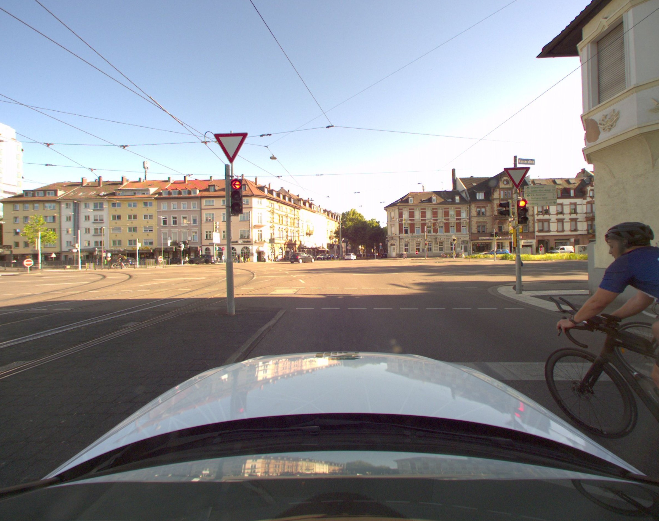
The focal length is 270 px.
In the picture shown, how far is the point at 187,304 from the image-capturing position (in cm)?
780

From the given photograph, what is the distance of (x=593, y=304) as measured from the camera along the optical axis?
2.00 meters

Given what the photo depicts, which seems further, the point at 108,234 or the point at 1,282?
the point at 108,234

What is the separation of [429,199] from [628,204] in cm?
5498

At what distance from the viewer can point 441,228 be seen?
5705 cm

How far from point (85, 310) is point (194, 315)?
3.46 metres

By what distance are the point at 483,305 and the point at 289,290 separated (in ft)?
21.0

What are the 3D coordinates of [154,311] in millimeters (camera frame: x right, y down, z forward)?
(-4359, 1259, 6824)

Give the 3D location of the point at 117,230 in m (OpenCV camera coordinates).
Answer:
(-46.39, -6.56, 59.23)

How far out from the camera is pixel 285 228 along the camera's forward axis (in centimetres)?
6872

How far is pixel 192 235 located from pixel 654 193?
6504 cm

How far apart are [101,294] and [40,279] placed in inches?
596

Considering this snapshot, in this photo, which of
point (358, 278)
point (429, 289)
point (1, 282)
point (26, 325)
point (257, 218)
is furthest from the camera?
point (257, 218)

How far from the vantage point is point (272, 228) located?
62.7m

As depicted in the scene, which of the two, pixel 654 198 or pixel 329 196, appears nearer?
pixel 654 198

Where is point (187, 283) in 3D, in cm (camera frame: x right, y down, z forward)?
(-695, 112, 1336)

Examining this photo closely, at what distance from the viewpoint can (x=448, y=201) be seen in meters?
57.2

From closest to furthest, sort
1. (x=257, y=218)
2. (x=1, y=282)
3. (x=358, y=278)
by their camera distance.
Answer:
1. (x=358, y=278)
2. (x=1, y=282)
3. (x=257, y=218)

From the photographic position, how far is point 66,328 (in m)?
5.57

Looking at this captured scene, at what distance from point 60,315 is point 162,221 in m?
61.1

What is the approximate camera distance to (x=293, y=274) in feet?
56.2

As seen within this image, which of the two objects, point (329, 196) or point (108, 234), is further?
point (108, 234)

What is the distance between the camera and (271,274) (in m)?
17.7
